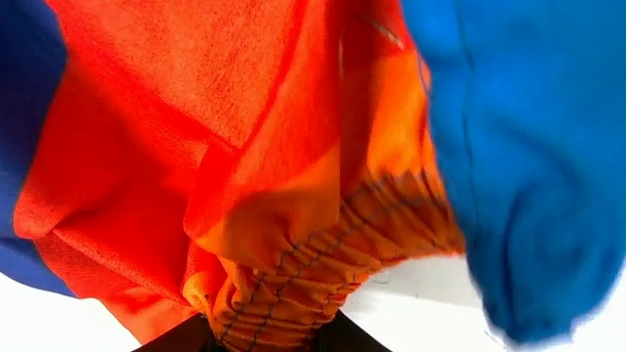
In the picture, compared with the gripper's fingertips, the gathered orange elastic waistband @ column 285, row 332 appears lower.
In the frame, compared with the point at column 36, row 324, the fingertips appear higher.
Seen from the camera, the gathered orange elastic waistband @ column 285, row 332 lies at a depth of 0.11 m.
